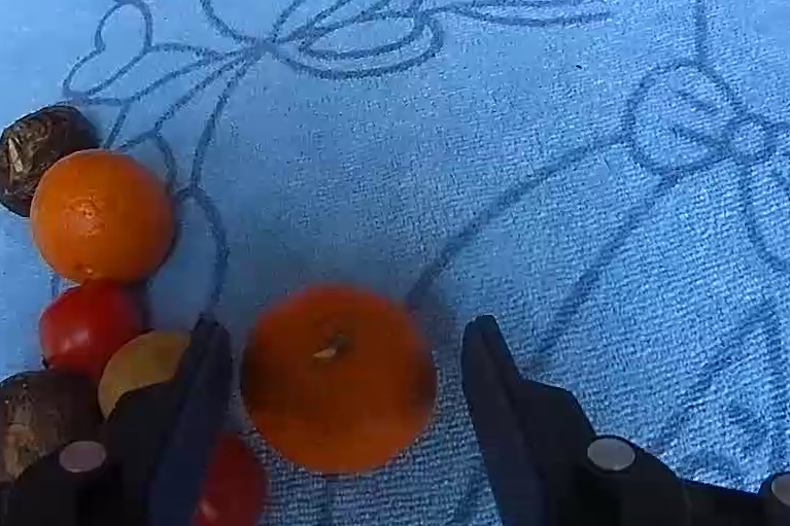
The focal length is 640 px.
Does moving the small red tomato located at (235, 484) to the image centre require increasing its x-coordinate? yes
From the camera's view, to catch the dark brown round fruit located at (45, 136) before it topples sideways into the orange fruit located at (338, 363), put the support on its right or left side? right
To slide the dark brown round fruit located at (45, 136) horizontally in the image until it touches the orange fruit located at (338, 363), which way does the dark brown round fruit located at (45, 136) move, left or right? right
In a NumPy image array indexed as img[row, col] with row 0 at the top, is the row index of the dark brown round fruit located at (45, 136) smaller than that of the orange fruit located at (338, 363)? yes
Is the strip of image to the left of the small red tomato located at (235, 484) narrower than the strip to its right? yes
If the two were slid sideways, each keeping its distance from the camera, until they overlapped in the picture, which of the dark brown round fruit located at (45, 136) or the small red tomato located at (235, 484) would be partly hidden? the dark brown round fruit
